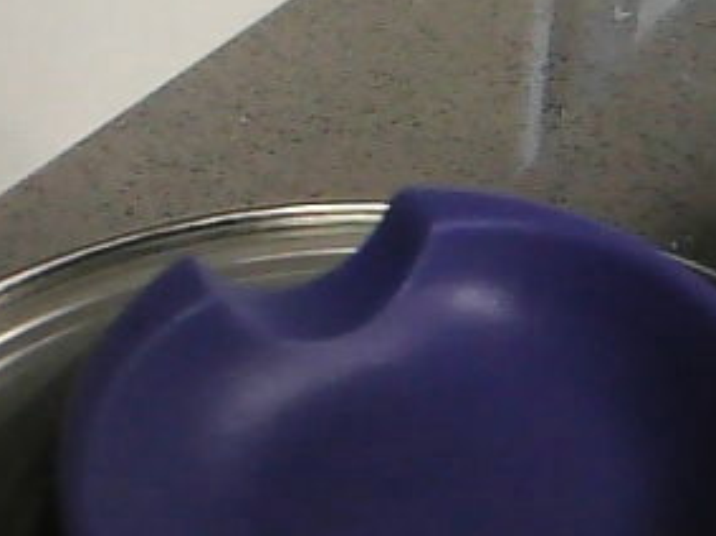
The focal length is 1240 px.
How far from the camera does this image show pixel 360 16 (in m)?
0.528

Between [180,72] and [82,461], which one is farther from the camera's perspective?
[180,72]

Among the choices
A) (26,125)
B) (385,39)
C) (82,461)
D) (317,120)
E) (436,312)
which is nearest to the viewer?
(82,461)

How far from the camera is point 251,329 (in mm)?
118

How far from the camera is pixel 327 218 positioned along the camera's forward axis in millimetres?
204

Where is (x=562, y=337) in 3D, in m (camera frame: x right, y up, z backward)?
(0.020, -0.007, -0.125)

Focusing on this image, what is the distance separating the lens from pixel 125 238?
0.656ft

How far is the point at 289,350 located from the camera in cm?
11.8

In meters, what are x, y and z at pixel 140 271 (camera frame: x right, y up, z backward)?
(-0.034, 0.000, -0.199)

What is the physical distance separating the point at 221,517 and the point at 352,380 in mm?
18

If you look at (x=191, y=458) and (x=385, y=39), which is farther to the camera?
(x=385, y=39)

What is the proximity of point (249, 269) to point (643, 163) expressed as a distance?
0.286 metres

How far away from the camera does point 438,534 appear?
0.110 m

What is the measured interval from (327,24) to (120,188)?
132 millimetres

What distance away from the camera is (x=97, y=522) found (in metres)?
0.101

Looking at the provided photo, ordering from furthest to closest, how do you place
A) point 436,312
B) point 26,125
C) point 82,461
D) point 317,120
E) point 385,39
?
point 385,39, point 317,120, point 26,125, point 436,312, point 82,461

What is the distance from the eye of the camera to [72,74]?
442 mm

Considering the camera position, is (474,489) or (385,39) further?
(385,39)

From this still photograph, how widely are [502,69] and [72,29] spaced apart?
170 mm

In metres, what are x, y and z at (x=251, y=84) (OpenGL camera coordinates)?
(-0.042, 0.071, -0.488)

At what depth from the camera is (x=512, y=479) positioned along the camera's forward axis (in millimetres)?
114
